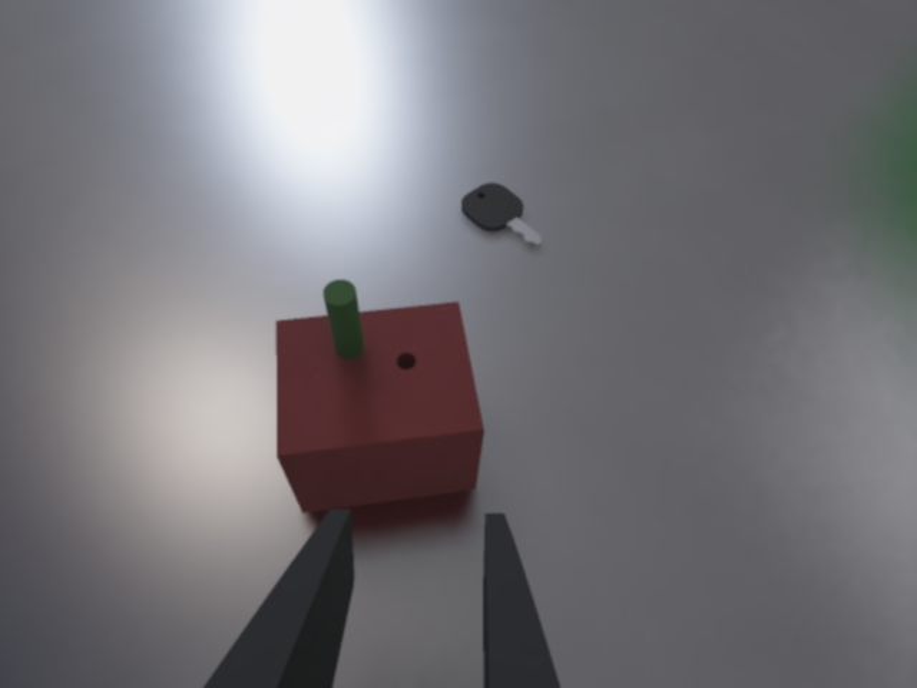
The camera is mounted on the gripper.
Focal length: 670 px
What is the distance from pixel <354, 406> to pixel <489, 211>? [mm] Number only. 144
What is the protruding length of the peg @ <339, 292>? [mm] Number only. 29
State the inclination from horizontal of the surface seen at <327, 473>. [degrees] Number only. 90
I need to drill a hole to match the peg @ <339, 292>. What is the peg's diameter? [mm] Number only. 10
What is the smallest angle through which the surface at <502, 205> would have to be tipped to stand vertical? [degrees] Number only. 90
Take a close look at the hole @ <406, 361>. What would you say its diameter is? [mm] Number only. 6
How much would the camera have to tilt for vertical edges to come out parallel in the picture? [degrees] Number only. 56
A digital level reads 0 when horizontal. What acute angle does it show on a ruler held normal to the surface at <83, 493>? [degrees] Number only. 90
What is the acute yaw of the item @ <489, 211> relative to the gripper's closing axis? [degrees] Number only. 47
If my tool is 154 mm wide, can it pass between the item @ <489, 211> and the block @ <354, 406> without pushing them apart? No
